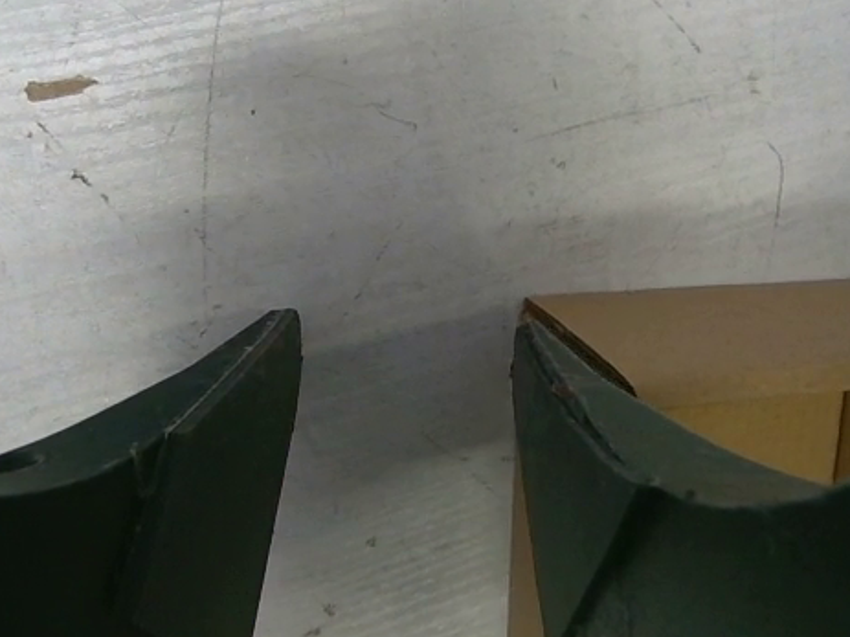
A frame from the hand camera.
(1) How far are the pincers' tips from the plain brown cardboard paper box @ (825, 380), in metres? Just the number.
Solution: 0.080
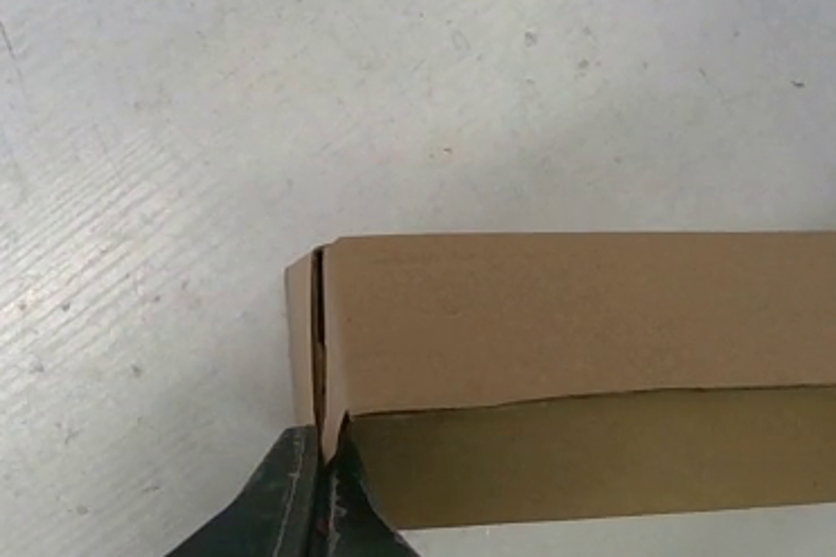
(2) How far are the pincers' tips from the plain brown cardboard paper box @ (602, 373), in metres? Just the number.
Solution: 0.049
